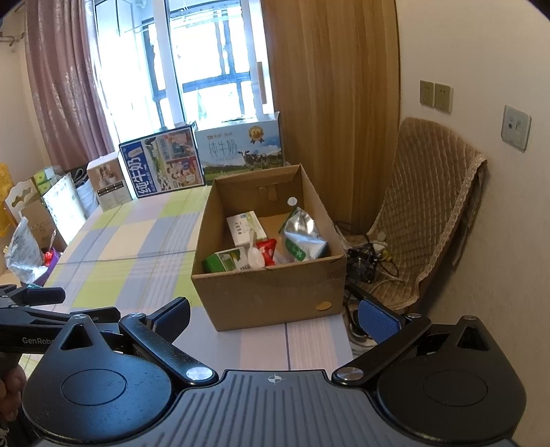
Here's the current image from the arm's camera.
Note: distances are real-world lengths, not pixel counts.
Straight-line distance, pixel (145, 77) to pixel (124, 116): 77.4cm.
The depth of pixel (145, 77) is 247.7cm.
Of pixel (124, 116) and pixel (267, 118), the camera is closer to pixel (267, 118).
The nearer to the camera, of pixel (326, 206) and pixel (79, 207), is pixel (326, 206).
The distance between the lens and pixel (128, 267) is 57.5cm.
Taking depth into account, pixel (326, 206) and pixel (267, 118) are 49.2cm apart.
